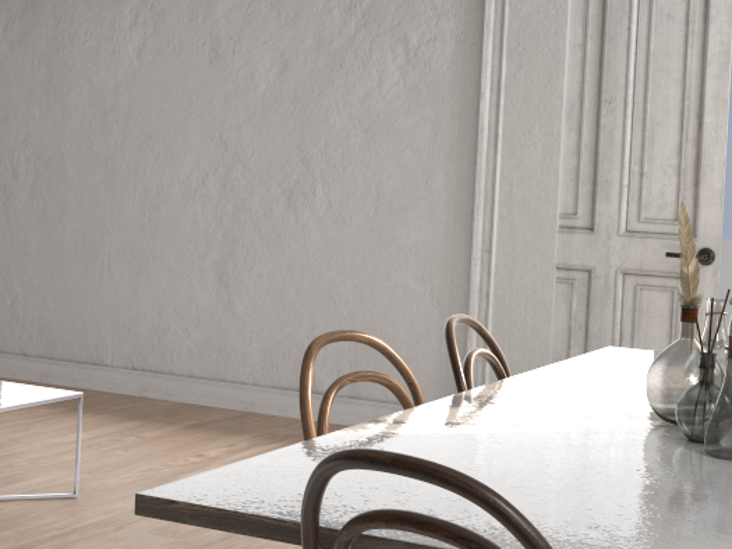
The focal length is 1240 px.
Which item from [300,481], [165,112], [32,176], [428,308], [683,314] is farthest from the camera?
[32,176]

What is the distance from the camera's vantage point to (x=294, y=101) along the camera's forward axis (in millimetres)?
6516

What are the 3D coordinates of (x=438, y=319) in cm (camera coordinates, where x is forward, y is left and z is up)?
(617, -36, -22)

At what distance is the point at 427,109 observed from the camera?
242 inches

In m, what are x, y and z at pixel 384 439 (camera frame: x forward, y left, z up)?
(2.18, -0.03, -0.29)

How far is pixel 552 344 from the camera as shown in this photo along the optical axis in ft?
19.4

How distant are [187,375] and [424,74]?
2128 millimetres

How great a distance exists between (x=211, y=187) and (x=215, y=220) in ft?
0.60

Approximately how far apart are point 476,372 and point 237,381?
54.9 inches

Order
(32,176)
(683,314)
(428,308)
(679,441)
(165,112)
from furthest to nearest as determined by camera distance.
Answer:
(32,176) → (165,112) → (428,308) → (683,314) → (679,441)

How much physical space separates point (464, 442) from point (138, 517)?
2.63 metres

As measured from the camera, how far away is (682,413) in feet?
7.37

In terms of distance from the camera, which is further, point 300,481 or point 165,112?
point 165,112

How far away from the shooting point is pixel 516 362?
235 inches

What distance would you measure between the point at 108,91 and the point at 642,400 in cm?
502

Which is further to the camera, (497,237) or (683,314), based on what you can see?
(497,237)

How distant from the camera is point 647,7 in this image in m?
5.63

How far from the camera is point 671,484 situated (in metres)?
1.92

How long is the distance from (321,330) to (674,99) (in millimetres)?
2176

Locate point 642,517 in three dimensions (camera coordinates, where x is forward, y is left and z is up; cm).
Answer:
(171, -38, -34)

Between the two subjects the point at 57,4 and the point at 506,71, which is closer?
the point at 506,71

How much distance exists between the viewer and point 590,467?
6.62 ft

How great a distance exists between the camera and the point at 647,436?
2.29m
